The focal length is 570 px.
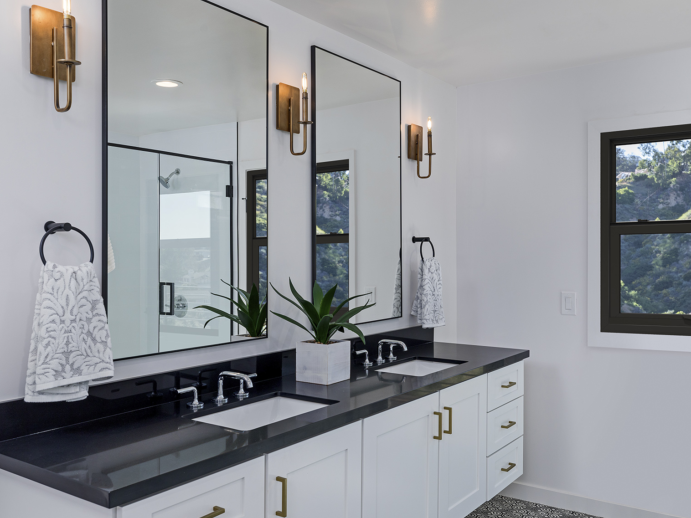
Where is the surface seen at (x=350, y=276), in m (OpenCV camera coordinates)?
(0.02, 0.08, 2.59)

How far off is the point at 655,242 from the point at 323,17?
6.54 feet

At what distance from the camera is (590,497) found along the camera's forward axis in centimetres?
300

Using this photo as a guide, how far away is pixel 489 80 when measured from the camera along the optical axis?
331 centimetres

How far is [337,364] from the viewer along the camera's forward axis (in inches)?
84.7

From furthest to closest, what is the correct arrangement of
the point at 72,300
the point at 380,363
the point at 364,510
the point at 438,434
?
the point at 380,363
the point at 438,434
the point at 364,510
the point at 72,300

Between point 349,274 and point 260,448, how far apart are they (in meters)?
1.23

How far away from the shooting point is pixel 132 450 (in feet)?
4.58

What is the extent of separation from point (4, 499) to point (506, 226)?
8.77 feet

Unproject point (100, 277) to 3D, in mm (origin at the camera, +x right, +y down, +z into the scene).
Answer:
(-704, 52, 1671)

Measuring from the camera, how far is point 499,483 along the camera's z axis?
269cm

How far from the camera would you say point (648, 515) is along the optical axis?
2.84 m

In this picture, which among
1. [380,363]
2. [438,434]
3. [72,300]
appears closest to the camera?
[72,300]

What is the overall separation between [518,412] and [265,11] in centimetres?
220

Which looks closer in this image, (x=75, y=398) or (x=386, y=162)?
(x=75, y=398)

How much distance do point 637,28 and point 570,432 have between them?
2.04 m

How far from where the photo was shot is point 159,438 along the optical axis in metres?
1.49

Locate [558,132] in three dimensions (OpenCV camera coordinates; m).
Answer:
(1.17, -0.69, 3.12)

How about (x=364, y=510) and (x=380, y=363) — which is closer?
(x=364, y=510)

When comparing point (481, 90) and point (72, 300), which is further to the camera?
point (481, 90)

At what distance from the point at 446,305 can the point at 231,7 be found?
6.51 ft

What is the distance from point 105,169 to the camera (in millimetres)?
1683

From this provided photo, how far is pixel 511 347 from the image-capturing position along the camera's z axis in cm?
326
